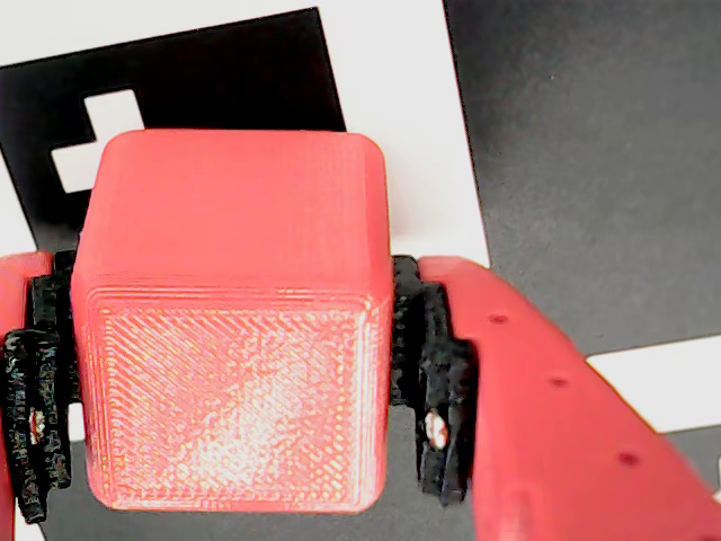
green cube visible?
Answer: no
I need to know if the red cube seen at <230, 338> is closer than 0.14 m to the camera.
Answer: yes
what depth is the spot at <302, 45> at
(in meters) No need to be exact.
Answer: 0.12
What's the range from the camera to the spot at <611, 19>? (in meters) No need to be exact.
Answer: 0.14
